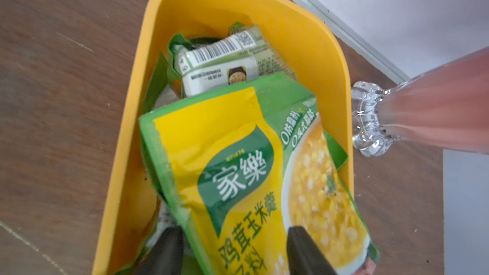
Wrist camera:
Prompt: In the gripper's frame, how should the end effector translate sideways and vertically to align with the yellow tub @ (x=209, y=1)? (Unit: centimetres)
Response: Shift 1.2 cm to the left and 8.0 cm up.

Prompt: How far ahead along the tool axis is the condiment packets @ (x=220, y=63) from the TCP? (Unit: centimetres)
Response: 6.3 cm or so.

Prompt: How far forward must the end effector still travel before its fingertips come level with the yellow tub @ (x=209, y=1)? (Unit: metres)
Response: 0.111 m from the fingertips.

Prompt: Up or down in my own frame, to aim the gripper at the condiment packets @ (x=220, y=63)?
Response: Shift up.

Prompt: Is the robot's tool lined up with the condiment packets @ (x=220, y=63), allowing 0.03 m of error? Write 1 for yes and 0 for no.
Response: 0

